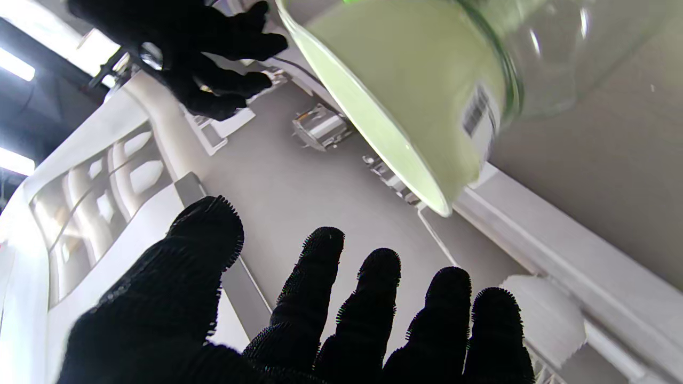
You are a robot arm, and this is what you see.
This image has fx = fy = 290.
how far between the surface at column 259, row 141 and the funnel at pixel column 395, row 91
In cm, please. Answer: 56 centimeters.
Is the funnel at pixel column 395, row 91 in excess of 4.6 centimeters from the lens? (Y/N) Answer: Y.
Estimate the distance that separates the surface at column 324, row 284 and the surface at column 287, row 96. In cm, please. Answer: 62 centimeters.
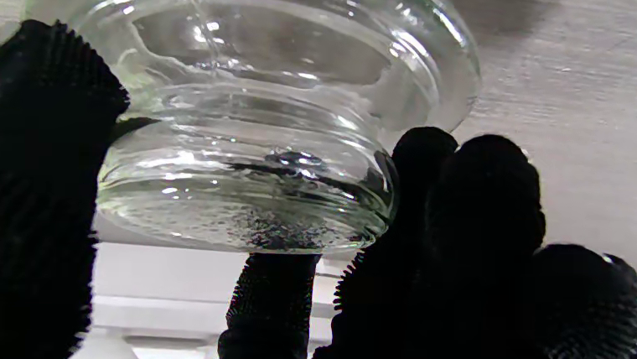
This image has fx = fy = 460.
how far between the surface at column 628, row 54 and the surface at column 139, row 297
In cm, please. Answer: 49 centimeters.
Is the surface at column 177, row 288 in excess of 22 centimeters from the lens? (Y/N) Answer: Y.
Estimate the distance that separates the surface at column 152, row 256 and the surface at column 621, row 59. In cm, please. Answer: 49 centimeters.
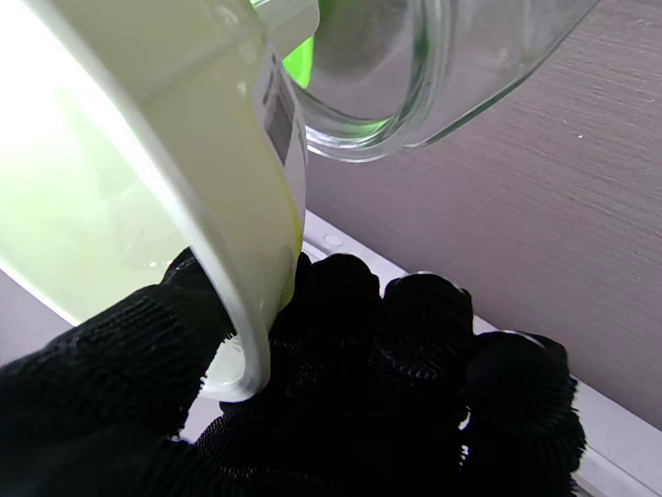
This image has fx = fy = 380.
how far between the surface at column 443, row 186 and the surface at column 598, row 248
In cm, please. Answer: 12 centimeters.
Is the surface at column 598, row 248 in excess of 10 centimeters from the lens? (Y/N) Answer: Y.
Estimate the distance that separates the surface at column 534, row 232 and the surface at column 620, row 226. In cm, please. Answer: 6 centimeters.
